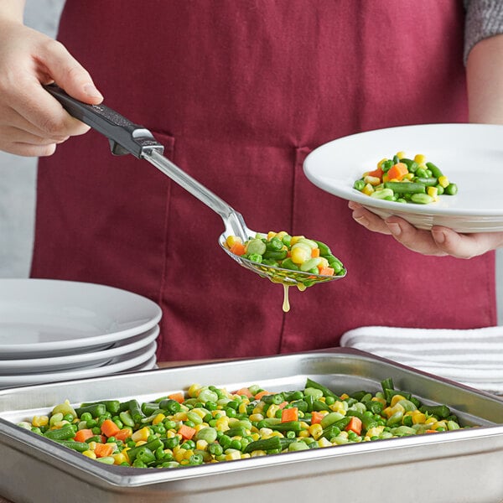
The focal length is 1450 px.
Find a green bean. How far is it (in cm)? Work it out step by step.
Pixel: (269, 444)
Endpoints: (245, 448), (295, 440)
Size in pixels = √((295 - 245)² + (448 - 440)²) = 51 px
Physical size ≈ 3.9 cm
Depth = focal length · physical size / size in pixels = 1450 · 3.9 / 51 = 110.9 cm
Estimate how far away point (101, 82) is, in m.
1.507
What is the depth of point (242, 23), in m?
1.461
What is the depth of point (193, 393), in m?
1.241
